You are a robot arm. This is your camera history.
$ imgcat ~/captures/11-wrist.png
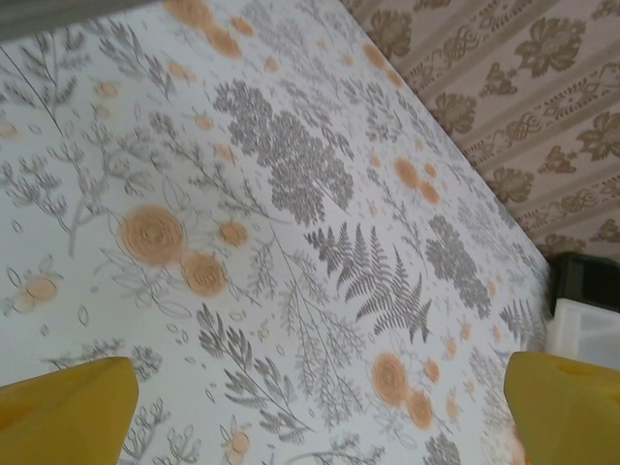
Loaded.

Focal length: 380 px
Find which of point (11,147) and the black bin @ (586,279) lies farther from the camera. black bin @ (586,279)
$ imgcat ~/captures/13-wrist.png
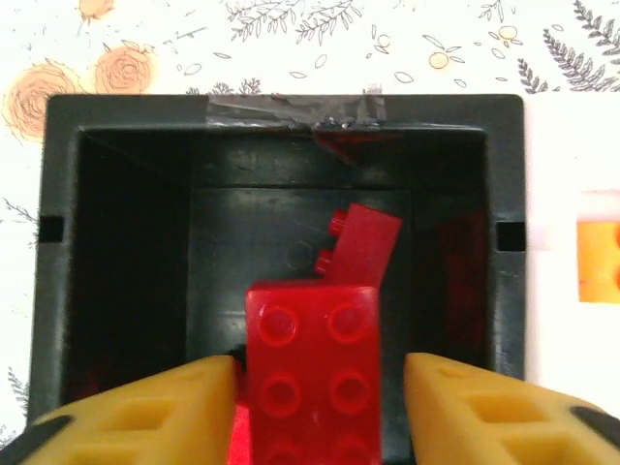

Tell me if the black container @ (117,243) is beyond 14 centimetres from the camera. no
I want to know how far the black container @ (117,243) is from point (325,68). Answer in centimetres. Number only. 11.9
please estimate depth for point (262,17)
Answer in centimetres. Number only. 17.6
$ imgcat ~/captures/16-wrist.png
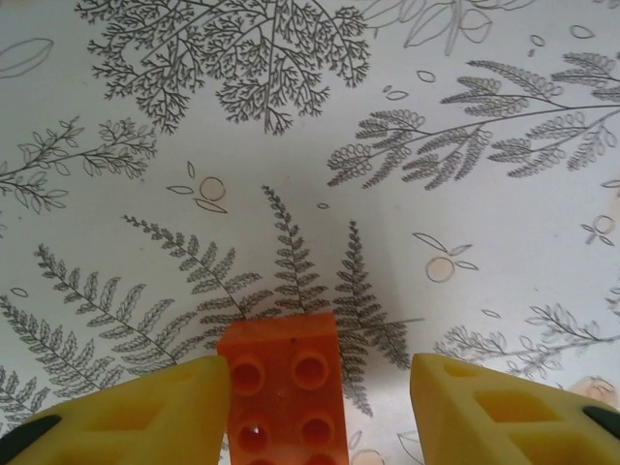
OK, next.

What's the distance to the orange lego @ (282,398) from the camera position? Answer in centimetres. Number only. 9.9
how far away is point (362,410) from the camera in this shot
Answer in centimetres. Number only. 11.9
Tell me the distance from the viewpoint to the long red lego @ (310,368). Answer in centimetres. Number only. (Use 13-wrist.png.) 8.9
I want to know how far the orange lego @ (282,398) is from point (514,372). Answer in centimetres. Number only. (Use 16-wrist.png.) 7.4
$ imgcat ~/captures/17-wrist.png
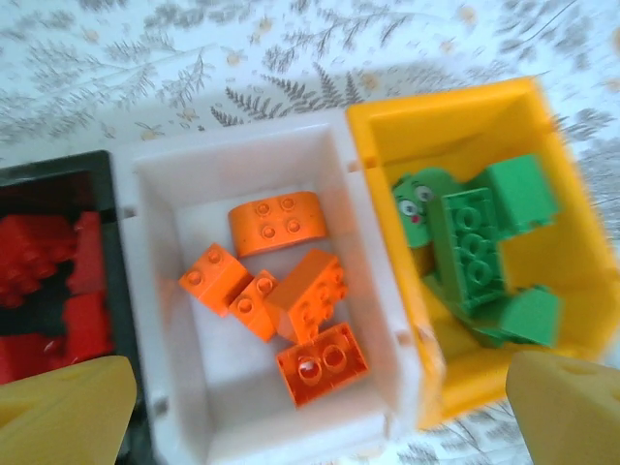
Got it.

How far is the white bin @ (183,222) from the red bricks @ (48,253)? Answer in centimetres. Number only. 7.8
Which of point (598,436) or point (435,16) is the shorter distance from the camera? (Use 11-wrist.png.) point (598,436)
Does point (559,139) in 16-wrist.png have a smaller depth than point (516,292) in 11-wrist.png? yes
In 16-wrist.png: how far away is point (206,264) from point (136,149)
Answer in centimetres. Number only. 4.1
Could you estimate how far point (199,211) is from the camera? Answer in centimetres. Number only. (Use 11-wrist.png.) 26.3
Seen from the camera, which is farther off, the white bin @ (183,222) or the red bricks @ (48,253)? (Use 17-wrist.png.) white bin
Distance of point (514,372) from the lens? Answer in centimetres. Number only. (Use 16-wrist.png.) 11.8
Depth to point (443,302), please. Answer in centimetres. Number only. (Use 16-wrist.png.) 11.6
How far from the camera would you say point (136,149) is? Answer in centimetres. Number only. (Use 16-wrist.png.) 11.3
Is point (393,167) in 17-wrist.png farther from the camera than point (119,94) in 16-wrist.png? yes
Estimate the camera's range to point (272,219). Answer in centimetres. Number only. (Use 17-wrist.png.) 24.1
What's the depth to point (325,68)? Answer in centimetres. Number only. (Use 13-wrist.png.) 17.4
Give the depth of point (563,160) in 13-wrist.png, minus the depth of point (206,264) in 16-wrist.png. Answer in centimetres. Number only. -2.6
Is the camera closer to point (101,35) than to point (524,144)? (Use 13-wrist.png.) no
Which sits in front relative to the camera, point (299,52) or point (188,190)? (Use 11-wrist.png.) point (188,190)
